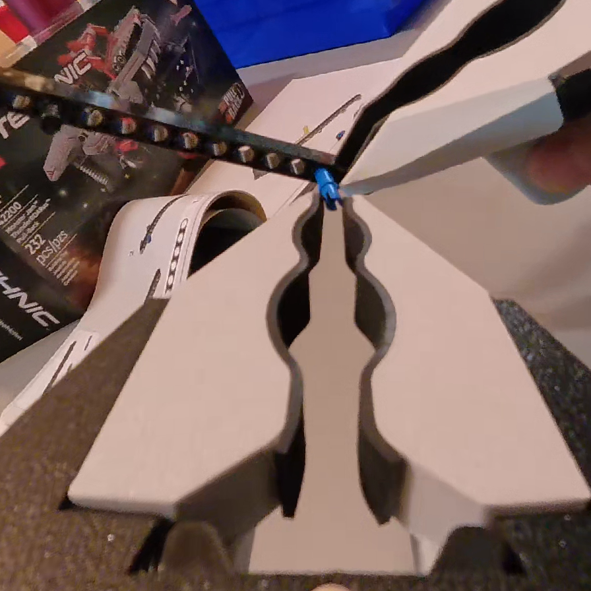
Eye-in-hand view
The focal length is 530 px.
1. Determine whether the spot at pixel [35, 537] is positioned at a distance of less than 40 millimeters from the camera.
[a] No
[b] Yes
[a]
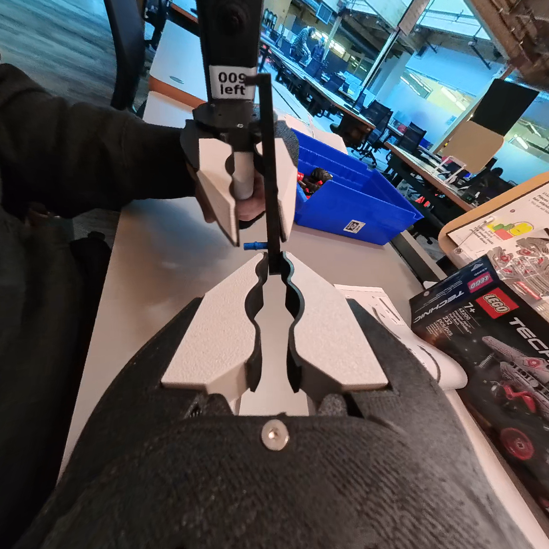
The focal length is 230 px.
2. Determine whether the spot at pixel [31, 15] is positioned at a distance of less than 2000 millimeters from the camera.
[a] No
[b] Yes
[a]
